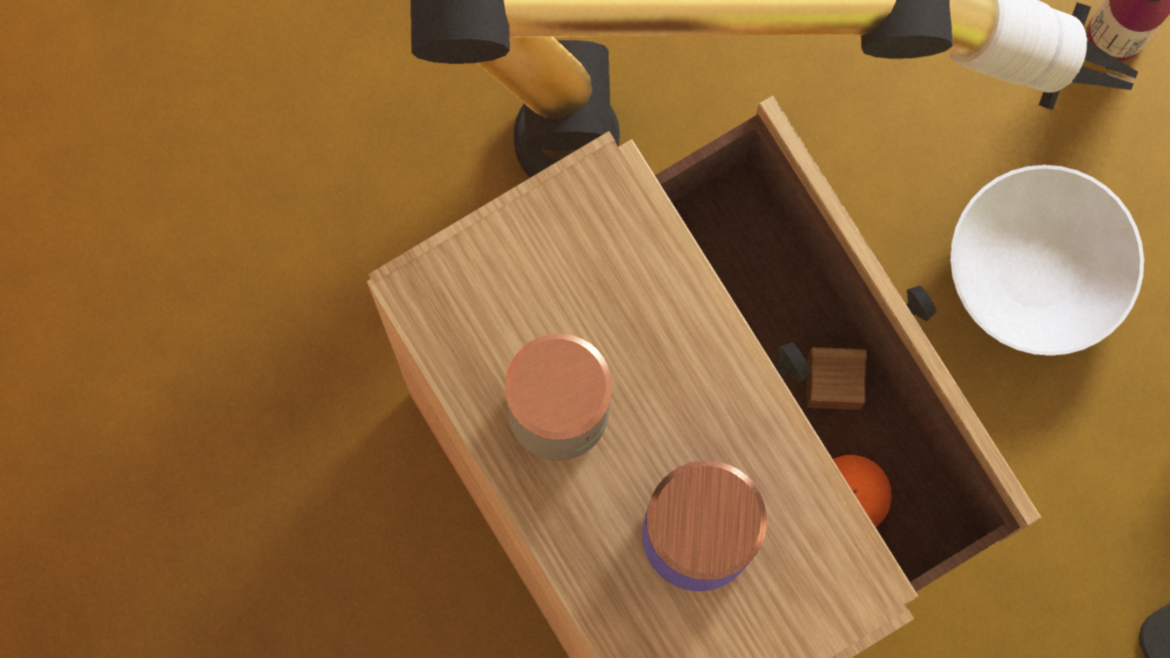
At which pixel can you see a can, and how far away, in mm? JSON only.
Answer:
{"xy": [704, 525], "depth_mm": 1735}

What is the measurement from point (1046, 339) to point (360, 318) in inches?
23.15

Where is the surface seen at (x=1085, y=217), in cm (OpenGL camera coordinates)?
(43.1, 9.6, -243.4)

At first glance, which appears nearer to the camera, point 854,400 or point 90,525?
point 854,400

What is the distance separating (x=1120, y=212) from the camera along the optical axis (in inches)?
94.61

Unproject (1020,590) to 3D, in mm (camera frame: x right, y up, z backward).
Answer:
(370, -223, -2402)

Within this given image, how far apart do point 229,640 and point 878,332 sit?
665 millimetres

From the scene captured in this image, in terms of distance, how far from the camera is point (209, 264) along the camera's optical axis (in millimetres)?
2441

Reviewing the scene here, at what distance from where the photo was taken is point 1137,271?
2.392 metres

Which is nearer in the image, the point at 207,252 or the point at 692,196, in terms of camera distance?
the point at 692,196

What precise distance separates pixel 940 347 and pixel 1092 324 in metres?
0.131

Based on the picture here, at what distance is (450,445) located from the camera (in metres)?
2.177

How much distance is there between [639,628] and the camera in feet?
6.018

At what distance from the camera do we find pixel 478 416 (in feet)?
6.088

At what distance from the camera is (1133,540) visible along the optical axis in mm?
2410

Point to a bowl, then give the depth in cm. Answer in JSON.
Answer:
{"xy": [1047, 260], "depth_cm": 244.4}

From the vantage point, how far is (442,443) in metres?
2.332

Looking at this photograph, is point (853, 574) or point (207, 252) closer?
point (853, 574)

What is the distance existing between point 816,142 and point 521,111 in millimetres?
260
